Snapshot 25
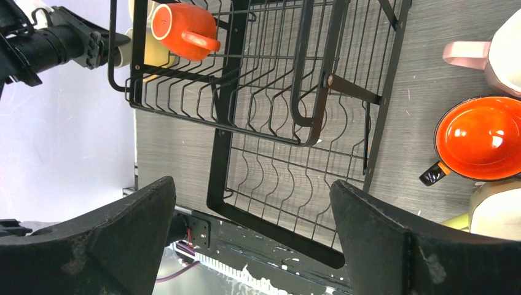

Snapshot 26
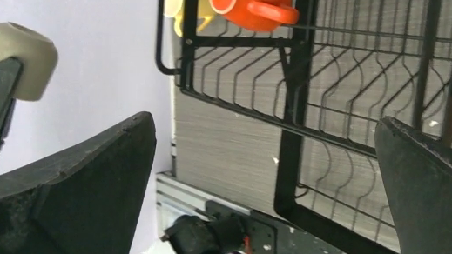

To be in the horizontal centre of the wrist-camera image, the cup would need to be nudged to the right.
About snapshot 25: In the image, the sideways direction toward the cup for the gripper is right.
